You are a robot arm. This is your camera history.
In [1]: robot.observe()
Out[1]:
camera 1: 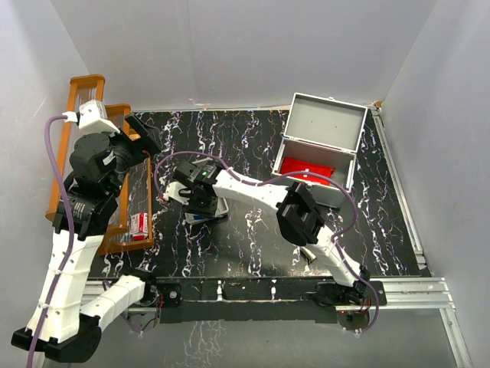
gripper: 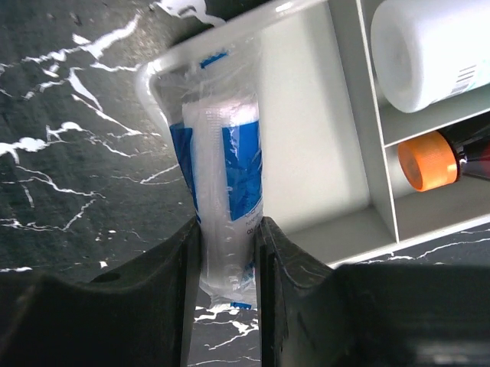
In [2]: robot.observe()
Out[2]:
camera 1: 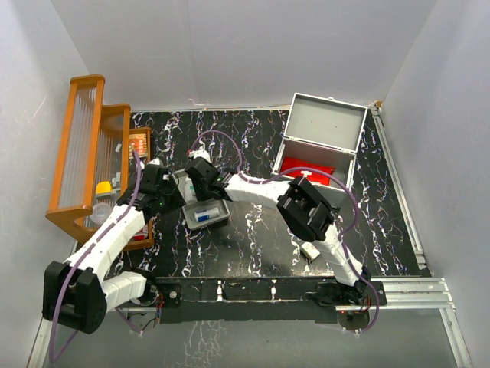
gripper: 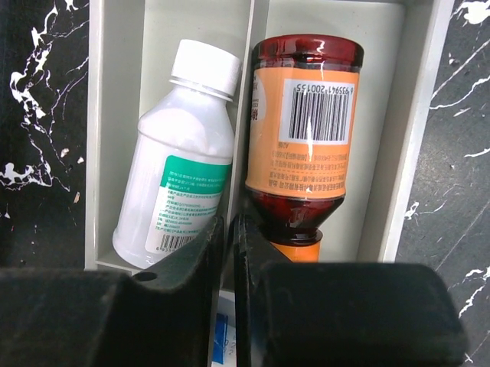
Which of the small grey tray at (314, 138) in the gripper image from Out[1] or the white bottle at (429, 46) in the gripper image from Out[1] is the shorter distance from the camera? white bottle
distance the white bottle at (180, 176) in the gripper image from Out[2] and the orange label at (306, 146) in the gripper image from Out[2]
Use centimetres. 5.2
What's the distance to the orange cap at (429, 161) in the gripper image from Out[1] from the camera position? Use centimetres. 14.2
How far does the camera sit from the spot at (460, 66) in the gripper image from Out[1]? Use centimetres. 10.6
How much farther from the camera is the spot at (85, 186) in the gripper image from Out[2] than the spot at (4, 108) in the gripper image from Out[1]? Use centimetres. 3.3
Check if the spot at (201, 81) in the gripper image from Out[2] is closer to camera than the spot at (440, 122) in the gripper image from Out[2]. yep
